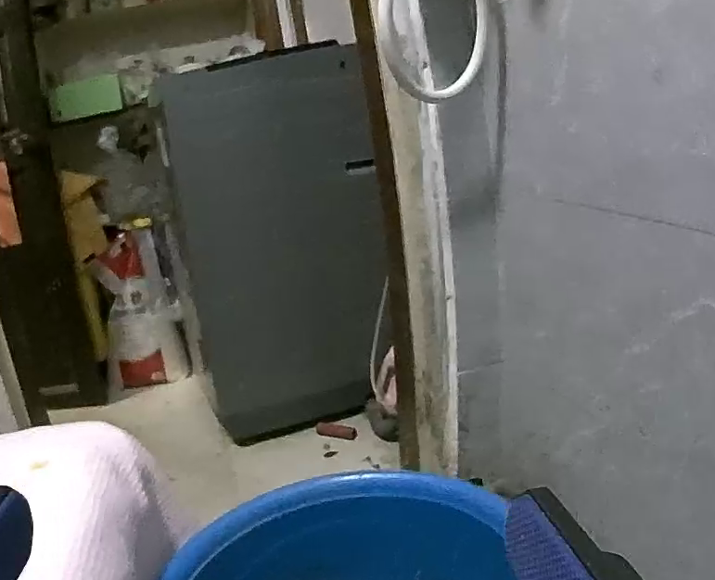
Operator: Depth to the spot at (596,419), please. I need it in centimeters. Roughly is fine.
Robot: 74
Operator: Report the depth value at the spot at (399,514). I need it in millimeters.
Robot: 433
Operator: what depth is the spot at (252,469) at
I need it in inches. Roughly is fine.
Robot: 47
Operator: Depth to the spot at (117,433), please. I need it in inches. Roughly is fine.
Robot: 16
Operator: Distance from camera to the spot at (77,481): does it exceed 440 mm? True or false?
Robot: false
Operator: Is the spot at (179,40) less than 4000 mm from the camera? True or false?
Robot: true
